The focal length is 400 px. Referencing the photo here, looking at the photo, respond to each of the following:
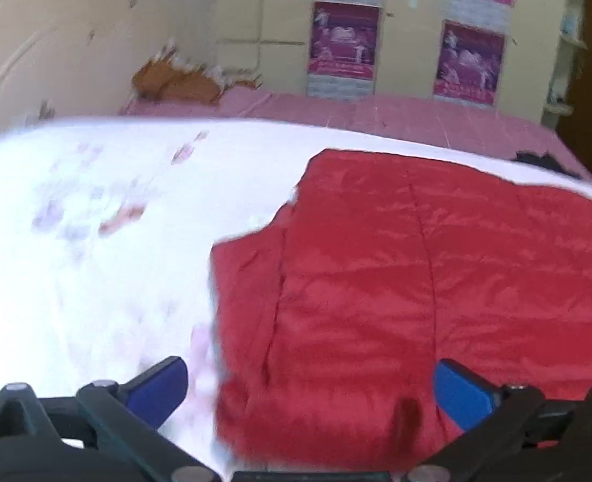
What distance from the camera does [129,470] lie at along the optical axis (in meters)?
0.06

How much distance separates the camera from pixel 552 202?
352mm

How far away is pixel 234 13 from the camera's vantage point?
2.13m

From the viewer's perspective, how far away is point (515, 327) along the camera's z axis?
0.674 ft

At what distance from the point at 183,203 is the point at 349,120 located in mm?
1295

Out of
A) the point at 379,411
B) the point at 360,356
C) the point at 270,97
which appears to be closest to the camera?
the point at 379,411

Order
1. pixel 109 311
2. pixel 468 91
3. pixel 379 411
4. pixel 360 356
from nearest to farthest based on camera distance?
1. pixel 379 411
2. pixel 360 356
3. pixel 109 311
4. pixel 468 91

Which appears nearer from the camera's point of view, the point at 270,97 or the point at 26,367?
the point at 26,367

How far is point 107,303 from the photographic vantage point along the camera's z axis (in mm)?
252

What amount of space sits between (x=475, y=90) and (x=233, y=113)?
1507 millimetres

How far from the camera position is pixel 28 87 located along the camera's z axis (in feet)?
2.97

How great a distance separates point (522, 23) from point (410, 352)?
8.103 feet

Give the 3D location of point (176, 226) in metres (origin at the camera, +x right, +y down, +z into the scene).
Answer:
(-0.102, -0.013, 0.330)

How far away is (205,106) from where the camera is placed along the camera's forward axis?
154.9 centimetres

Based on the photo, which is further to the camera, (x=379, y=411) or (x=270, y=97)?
(x=270, y=97)

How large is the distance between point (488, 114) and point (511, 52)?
0.64m

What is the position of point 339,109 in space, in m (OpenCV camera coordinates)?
(0.186, -0.571, 1.664)

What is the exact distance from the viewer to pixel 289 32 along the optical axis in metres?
2.16

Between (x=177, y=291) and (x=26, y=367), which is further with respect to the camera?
(x=177, y=291)

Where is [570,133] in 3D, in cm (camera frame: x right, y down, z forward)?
(210.5, -86.8, 248.3)

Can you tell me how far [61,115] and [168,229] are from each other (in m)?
1.06

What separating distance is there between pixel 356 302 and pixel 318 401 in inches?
2.82

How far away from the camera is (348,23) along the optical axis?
207.8 centimetres
